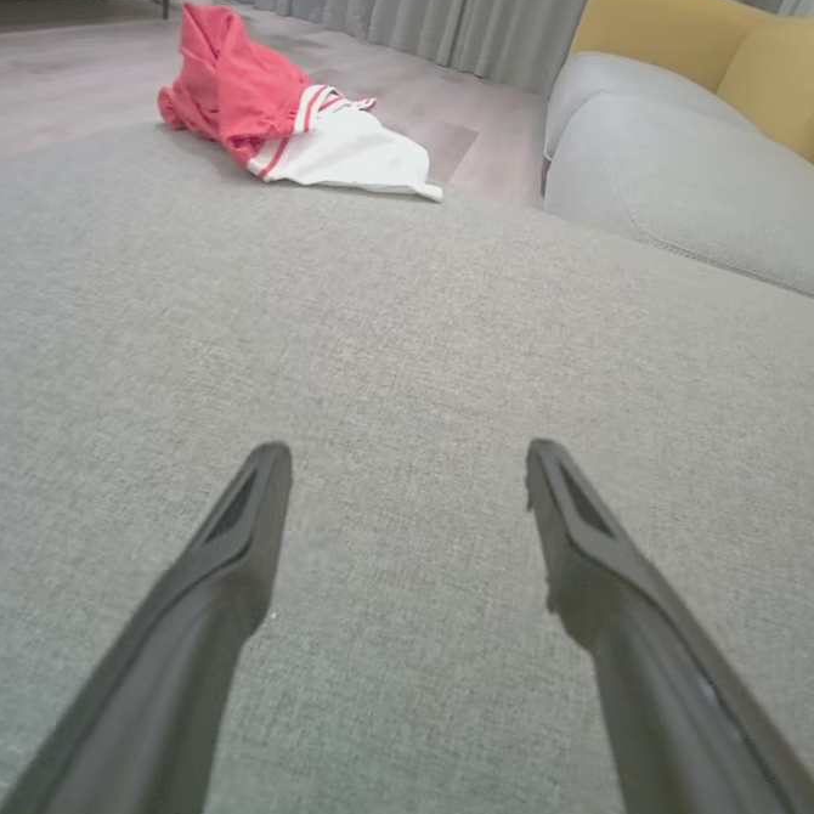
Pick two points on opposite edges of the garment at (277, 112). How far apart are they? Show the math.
Real size ~ 18.1 cm
Opposite edges: (183, 58), (420, 195)
Size in pixels = sqrt((420 - 183)**2 + (195 - 58)**2) = 274 px
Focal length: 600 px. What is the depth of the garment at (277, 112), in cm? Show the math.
Distance from the camera = focal length * real size / size in pixels = 600 * 18.1 / 274 = 39.6 cm
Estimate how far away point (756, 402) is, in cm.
28.2
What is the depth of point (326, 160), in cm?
38.8
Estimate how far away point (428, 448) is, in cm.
21.6
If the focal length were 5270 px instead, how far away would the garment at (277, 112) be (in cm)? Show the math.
Distance from the camera = focal length * real size / size in pixels = 5270 * 18.1 / 274 = 348.1 cm
